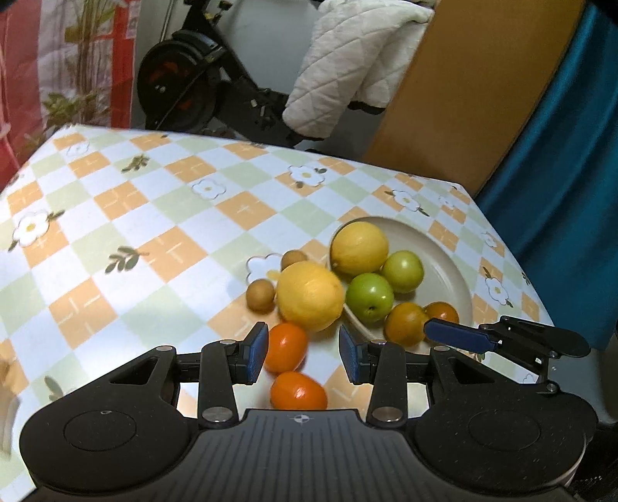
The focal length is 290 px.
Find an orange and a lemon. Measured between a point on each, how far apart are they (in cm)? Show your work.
Orange: at (292, 391), depth ≈ 19.1 cm
Lemon: at (309, 293), depth ≈ 22.4 cm
Offset in the image plane ≈ 6.8 cm
Depth offset = 22.4 − 19.1 = 3.3 cm
Distance = √(offset in the image plane² + depth offset²) = √(6.8² + 3.3²) = 7.6 cm
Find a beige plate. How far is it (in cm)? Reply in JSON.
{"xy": [443, 283], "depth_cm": 34.7}
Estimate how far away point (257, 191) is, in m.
0.371
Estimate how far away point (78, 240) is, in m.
0.240
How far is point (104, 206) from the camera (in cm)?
27.8
